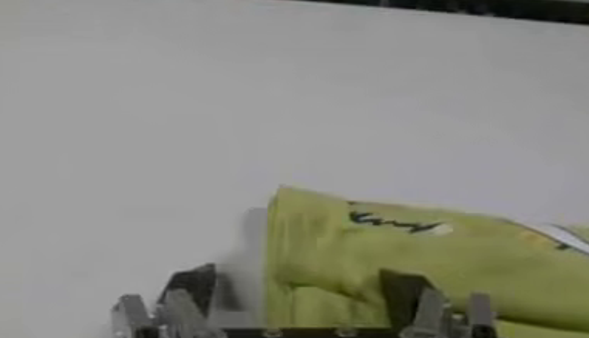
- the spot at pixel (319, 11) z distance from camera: 55.1 cm.
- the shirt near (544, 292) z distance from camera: 24.6 cm.
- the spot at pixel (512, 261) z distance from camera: 25.6 cm.
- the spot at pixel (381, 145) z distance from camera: 35.3 cm.
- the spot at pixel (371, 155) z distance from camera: 34.2 cm.
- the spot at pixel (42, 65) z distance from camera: 37.5 cm.
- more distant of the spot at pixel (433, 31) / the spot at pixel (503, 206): The spot at pixel (433, 31).
